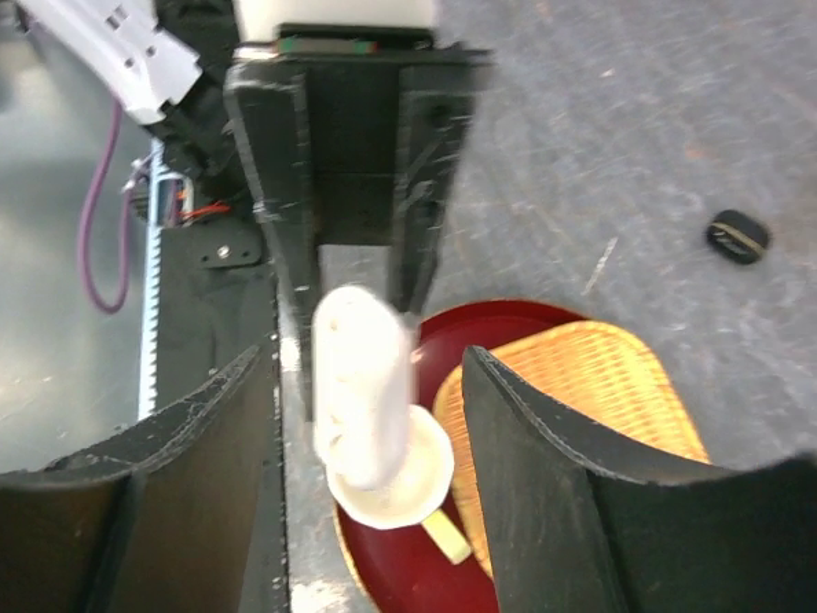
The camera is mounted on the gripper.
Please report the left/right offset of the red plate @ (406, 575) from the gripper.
right: 28 millimetres

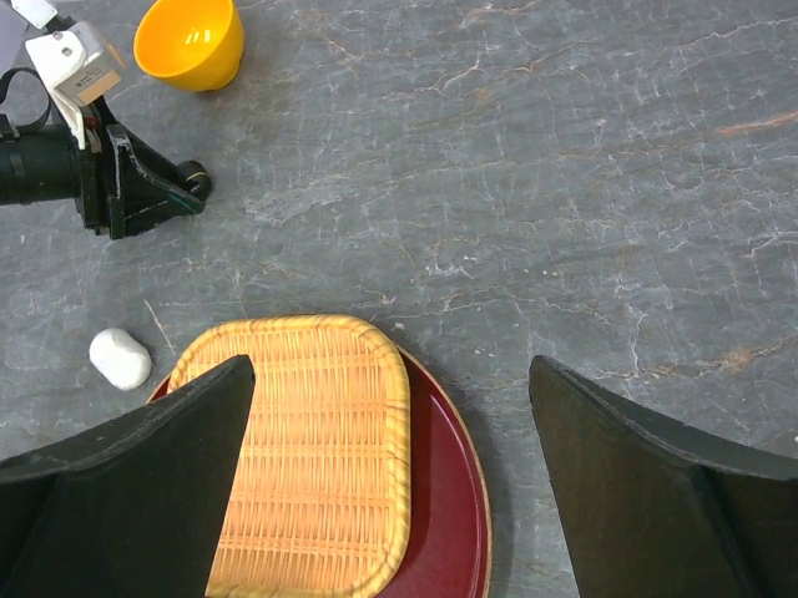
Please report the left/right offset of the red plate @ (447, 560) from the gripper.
right: 35 millimetres

